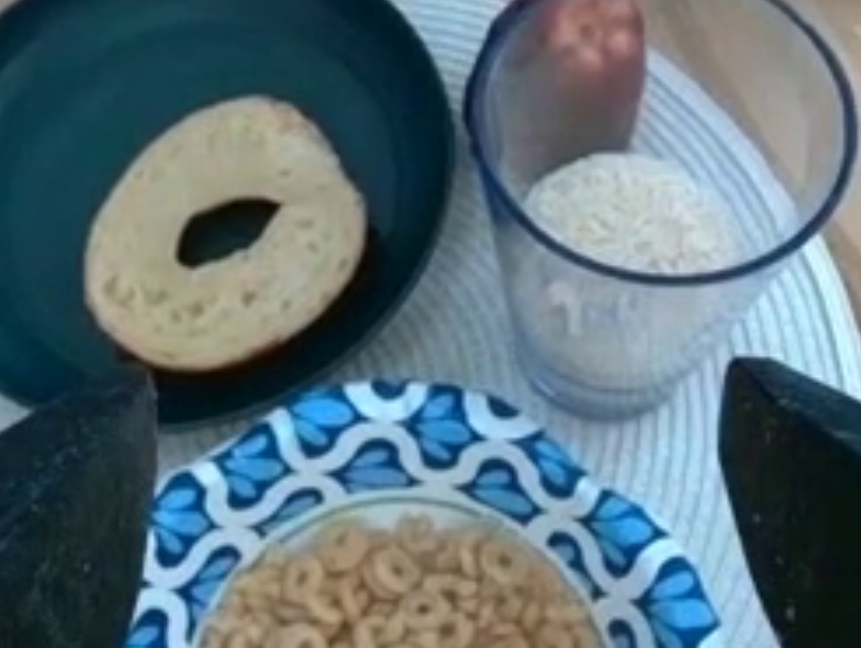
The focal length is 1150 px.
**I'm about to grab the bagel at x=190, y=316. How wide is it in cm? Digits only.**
10.0

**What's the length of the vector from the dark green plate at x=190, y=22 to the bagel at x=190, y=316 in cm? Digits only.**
12.8

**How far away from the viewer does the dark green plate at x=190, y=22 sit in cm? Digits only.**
44.4

